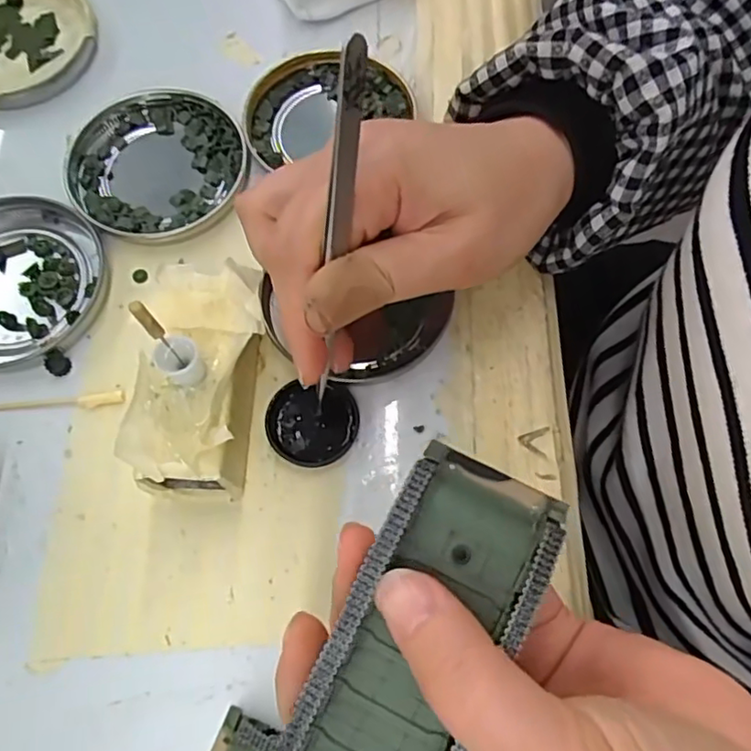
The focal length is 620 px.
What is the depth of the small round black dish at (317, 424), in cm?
24.4
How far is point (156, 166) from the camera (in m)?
0.28
